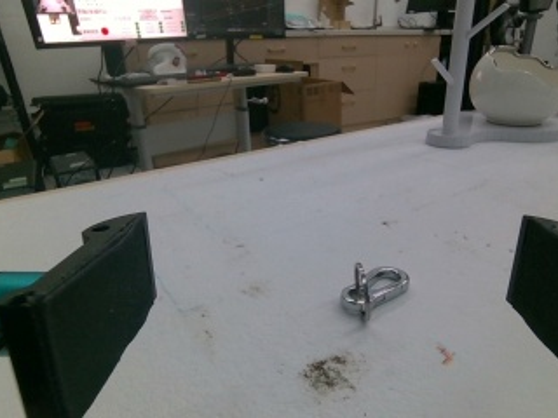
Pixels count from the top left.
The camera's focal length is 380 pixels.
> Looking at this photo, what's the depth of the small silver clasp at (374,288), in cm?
21.5 centimetres.
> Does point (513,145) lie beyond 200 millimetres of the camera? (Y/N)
Y.
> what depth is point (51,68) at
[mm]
2467 millimetres.
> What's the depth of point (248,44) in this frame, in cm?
235.9 centimetres.
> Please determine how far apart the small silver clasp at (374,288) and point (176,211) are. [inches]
7.4 inches.
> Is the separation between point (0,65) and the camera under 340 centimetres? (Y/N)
Y.
